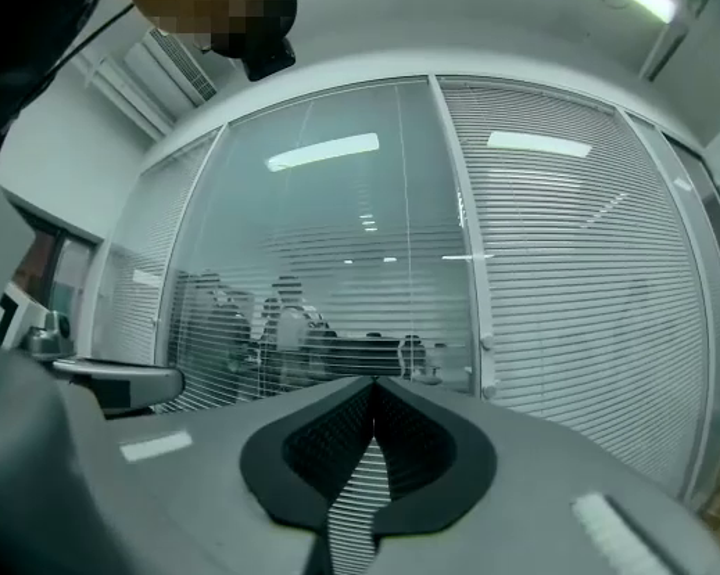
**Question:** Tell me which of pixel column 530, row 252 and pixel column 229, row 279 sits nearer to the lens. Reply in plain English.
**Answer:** Of pixel column 530, row 252 and pixel column 229, row 279, the lower depth value goes to pixel column 530, row 252.

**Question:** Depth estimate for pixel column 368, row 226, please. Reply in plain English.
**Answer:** Pixel column 368, row 226 is at a depth of 0.541 metres.

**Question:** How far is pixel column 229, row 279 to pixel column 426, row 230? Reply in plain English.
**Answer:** Pixel column 229, row 279 and pixel column 426, row 230 sit about 0.607 metres from each other.

